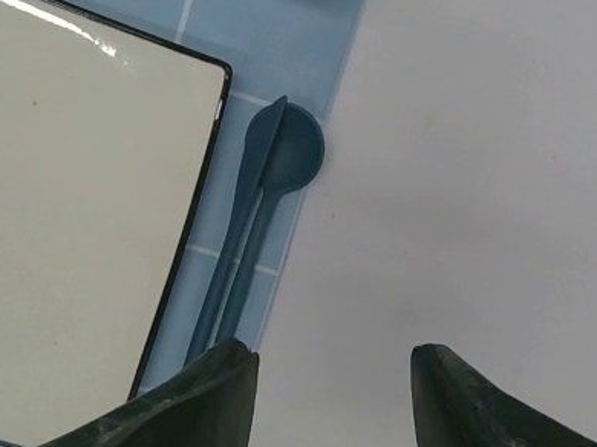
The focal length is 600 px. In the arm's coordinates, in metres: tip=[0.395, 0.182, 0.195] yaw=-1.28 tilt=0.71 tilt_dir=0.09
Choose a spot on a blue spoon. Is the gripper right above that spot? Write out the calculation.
Blue spoon: pixel (296, 155)
Spot straight below the gripper: (282, 250)
Gap right in the image ~ 0.007 m
Gap up in the image ~ 0.049 m
Image right, in the arm's axes = (cos(yaw), sin(yaw)) = (cos(-1.28), sin(-1.28)) = (0.287, -0.958)
Image up, in the arm's axes = (-sin(yaw), cos(yaw)) = (0.958, 0.287)
Move = gap right * image right + gap up * image up = 0.007 * (0.287, -0.958) + 0.049 * (0.958, 0.287) = (0.049, 0.007) m
New position = tip + move = (0.395, 0.182) + (0.049, 0.007) = (0.444, 0.189) m
Length of the move = sqrt(0.049**2 + 0.007**2) = 0.049 m
Lined up (within 0.02 m)? 0.049 >= 0.02, so no
